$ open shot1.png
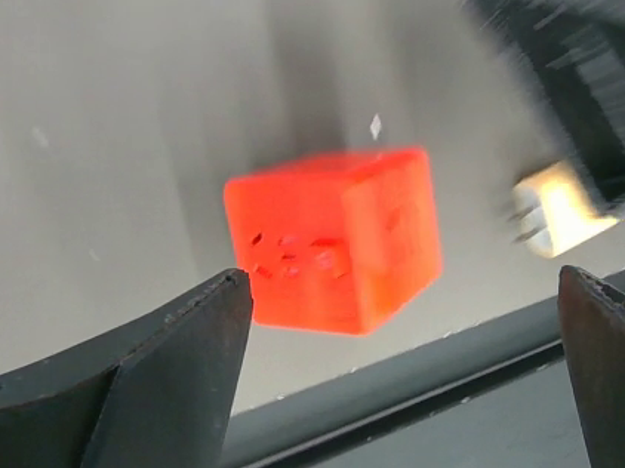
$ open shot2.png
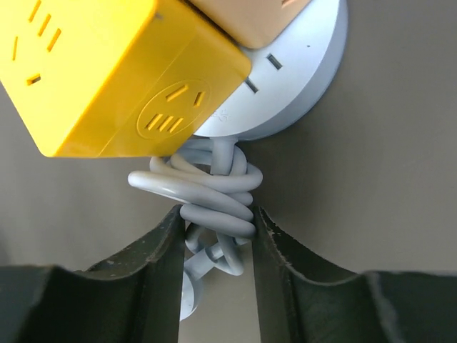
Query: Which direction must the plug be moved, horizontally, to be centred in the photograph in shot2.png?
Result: right
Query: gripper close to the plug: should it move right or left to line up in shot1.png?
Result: right
